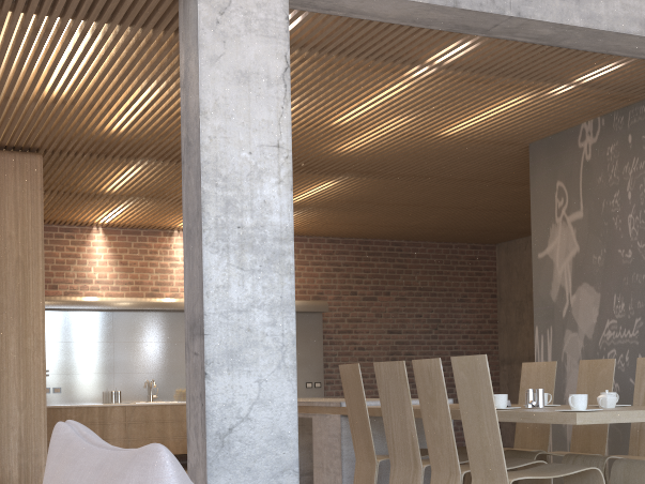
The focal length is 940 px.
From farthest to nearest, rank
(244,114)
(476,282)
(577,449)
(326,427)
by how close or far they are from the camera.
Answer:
(476,282)
(326,427)
(577,449)
(244,114)

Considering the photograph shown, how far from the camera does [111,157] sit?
912cm

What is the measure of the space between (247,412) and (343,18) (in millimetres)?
2518

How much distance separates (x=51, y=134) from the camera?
8137 mm

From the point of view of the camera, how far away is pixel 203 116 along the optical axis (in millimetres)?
5028

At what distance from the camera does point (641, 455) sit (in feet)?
20.3

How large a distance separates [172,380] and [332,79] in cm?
644

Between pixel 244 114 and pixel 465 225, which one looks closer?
pixel 244 114

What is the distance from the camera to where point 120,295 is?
12645 millimetres

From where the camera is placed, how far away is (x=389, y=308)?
14.5 m

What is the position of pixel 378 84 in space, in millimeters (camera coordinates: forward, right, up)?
(7249, 404, 1156)

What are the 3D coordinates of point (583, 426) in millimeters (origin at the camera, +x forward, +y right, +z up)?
(6626, 1831, -1299)

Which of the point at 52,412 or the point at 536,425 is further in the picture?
the point at 52,412

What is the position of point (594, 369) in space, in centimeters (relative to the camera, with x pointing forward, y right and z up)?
(668, 190, -90)

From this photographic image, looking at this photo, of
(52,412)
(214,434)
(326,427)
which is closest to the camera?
(214,434)

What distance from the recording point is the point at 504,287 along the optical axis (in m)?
15.2

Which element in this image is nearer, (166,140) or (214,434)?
(214,434)

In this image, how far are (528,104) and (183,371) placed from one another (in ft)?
21.0

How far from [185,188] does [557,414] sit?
7.64 ft

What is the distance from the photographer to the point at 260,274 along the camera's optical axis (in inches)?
198

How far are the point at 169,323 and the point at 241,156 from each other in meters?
7.69

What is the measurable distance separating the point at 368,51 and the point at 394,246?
8.29 metres

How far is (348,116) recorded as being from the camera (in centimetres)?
798
